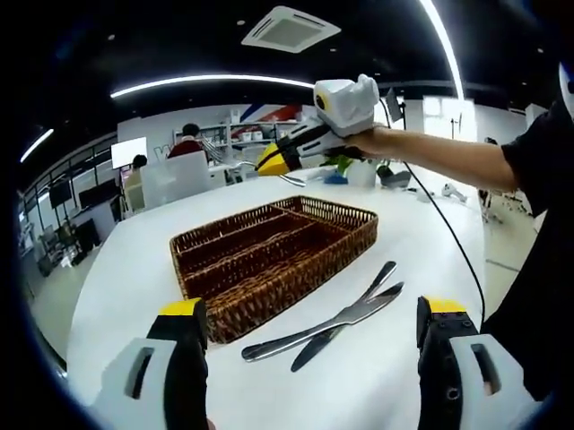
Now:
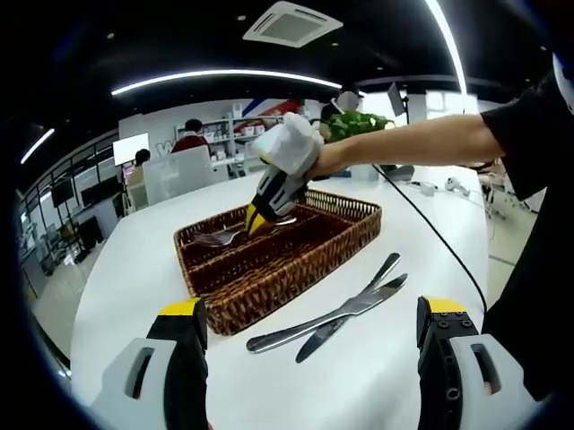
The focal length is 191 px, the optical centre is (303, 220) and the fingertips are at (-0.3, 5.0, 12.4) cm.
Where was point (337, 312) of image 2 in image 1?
[333, 321]
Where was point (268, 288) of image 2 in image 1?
[263, 297]
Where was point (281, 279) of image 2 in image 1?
[276, 288]
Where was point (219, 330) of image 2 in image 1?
[214, 338]
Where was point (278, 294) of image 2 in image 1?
[273, 303]
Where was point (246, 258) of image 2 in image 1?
[241, 266]
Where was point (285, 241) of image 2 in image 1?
[281, 249]
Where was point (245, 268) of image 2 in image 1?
[240, 276]
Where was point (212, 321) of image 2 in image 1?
[207, 329]
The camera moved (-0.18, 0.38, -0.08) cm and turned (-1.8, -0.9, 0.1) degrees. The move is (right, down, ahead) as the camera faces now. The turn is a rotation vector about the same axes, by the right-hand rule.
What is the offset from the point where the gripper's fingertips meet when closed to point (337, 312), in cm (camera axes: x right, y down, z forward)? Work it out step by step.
Same point in image 1: (333, 321)
Lens distortion: too large to triangulate
Depth ≈ 20.4 cm
Right of the camera ≈ 4.0 cm
Down from the camera ≈ 10.9 cm
Offset = (right, down, depth) − fingertips = (4.0, 10.9, 20.4) − (-0.3, 5.0, 12.4) = (4.3, 5.9, 8.0) cm
If I closed now, would that point be between the fingertips? no
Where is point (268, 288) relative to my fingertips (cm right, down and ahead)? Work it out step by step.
Same point in image 1: (263, 297)
Lens distortion: small
With the camera's turn undone = (263, 297) rotated by (1.8, 0.9, -0.1) degrees = (267, 290)
Disparity in y = 290 − 288 = 2 px, too small to triangulate
Depth ≈ 19.8 cm
Right of the camera ≈ -3.9 cm
Down from the camera ≈ 7.4 cm
Offset = (right, down, depth) − fingertips = (-3.9, 7.4, 19.8) − (-0.3, 5.0, 12.4) = (-3.6, 2.4, 7.4) cm
If I closed now, would that point be between the fingertips? no
